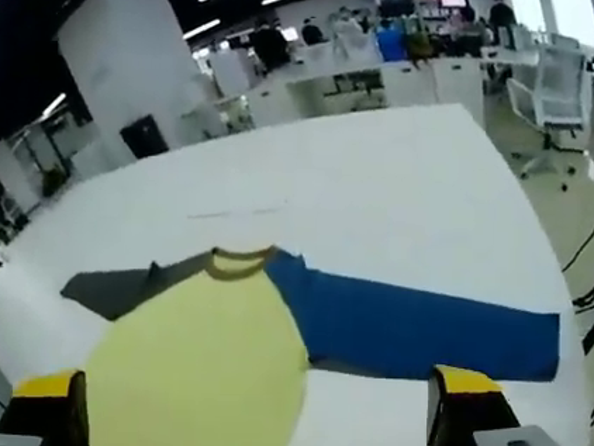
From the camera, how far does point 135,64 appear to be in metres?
2.544

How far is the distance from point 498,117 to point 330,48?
1982mm

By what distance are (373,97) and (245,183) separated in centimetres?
368.3

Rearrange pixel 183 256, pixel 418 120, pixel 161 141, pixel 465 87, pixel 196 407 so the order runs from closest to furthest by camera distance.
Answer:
1. pixel 196 407
2. pixel 183 256
3. pixel 418 120
4. pixel 465 87
5. pixel 161 141

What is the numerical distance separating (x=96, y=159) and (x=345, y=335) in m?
2.374

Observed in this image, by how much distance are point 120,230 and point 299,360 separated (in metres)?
0.704

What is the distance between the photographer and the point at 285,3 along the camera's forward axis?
210.76 inches

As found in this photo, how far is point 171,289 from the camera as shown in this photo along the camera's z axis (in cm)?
47.7

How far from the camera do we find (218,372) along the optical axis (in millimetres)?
322

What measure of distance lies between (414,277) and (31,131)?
6696mm

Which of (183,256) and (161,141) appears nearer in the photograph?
(183,256)

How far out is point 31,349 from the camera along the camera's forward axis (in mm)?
413

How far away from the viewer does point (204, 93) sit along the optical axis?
2539 mm

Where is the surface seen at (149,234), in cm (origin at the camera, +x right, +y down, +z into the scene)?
(-36.4, 2.5, 67.9)

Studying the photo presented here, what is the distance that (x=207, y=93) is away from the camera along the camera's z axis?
2557mm

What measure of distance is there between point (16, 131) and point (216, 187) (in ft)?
19.588

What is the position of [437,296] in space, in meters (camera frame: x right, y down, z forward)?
(0.177, 0.087, 0.335)

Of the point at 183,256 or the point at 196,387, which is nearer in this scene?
the point at 196,387

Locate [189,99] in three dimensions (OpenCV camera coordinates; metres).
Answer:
(-1.007, -1.229, 2.598)

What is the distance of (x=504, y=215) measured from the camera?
1.341 ft

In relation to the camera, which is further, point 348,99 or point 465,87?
point 348,99

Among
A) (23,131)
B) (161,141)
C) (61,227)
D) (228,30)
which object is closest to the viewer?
(61,227)

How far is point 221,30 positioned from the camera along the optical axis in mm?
5330
